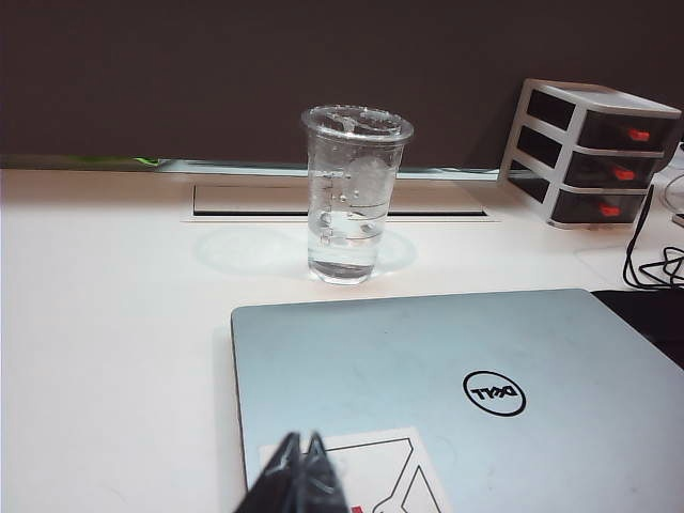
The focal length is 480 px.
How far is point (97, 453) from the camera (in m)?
0.269
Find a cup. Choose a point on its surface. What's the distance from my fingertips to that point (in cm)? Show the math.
Where the fingertips would meet: at (303, 452), depth ≈ 9.5 cm
Cup: at (357, 143), depth ≈ 37.9 cm
Forward = object depth - fingertip depth = 37.9 - 9.5 = 28.4 cm
Right of the fingertips ≈ 1.4 cm
Down from the fingertips ≈ -12.7 cm
Total distance = √(forward² + right² + down²) = √(28.4² + 1.4² + (-12.7)²) = 31.1 cm
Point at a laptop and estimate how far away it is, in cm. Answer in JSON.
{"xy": [542, 406], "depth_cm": 31.6}
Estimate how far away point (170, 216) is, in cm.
54.0
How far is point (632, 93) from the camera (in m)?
0.743
